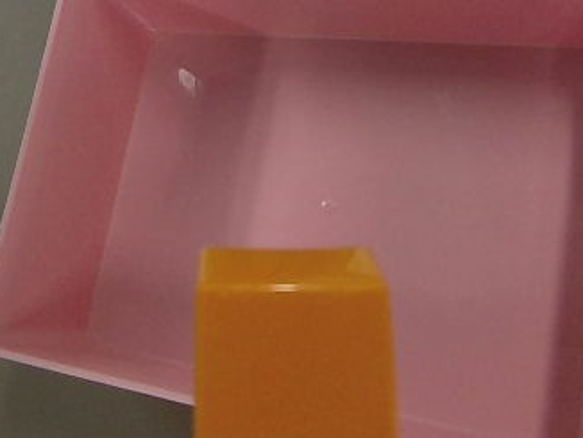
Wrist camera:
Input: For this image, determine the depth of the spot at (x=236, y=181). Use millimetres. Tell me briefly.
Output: The spot at (x=236, y=181) appears at a camera distance of 531mm.
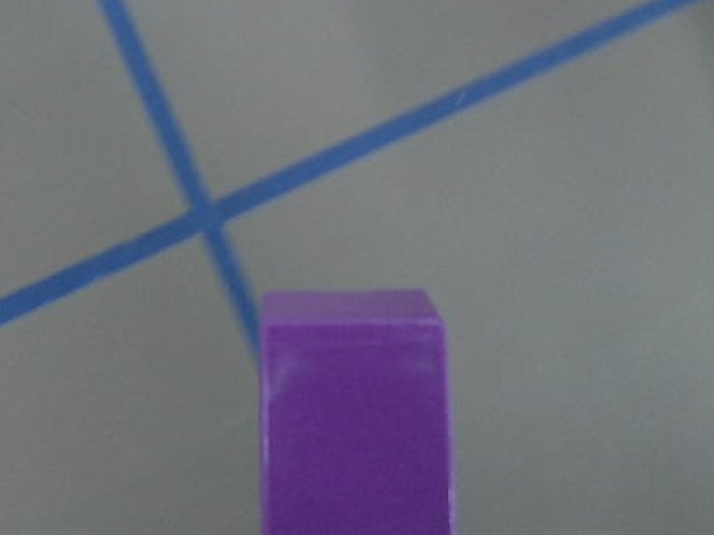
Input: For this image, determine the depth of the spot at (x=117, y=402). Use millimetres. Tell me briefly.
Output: The spot at (x=117, y=402) appears at a camera distance of 311mm.
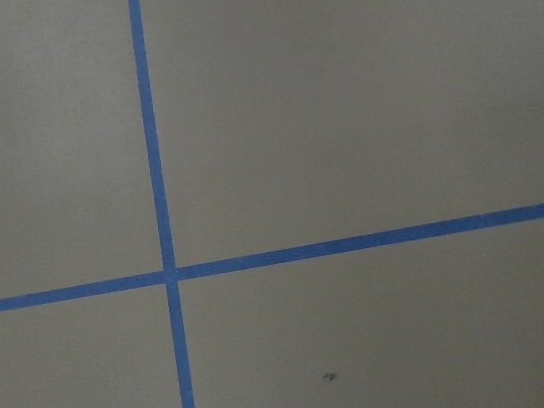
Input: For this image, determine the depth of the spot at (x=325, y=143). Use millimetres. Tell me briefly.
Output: The spot at (x=325, y=143) appears at a camera distance of 349mm.
